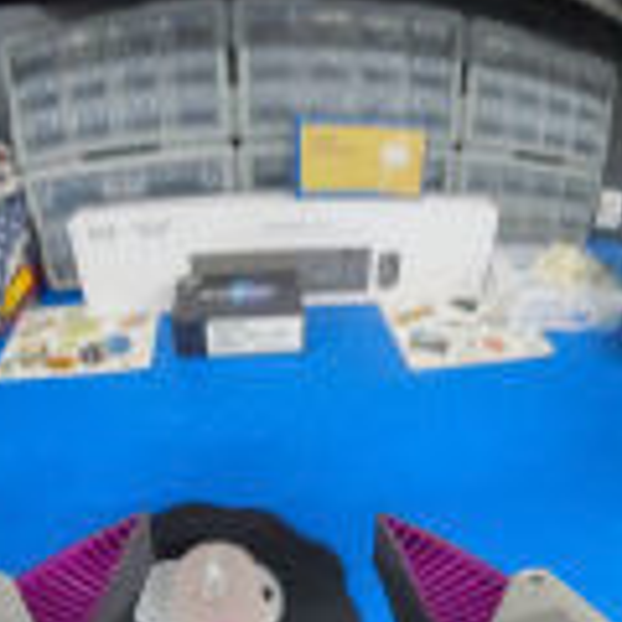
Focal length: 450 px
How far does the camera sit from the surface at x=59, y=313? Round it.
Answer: 56 cm
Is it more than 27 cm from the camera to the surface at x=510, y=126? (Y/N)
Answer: Y
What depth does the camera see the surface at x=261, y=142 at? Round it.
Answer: 53 cm
